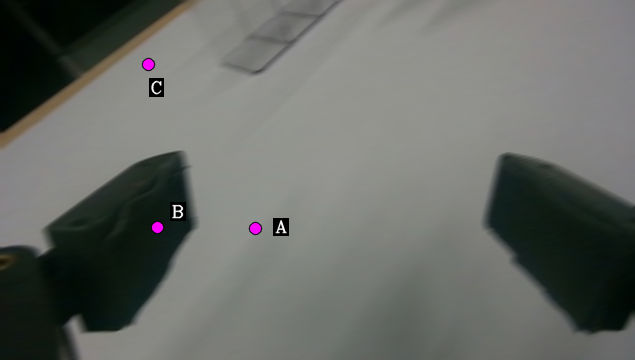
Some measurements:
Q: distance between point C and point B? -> 33.7 cm
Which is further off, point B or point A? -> Point A
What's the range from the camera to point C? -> 34.8 cm
